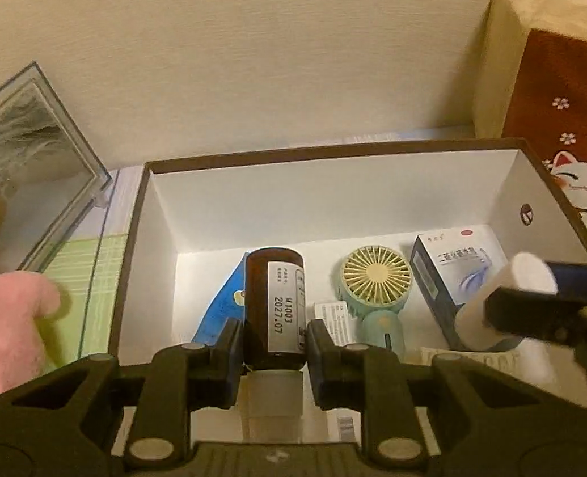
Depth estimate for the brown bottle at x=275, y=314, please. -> About 150 mm from the camera.
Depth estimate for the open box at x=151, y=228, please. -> About 327 mm from the camera.
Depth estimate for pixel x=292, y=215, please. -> About 385 mm from the camera.
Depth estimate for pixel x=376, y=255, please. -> About 366 mm from the camera.
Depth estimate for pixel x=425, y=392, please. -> About 91 mm from the camera.
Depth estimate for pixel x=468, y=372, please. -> About 87 mm from the camera.
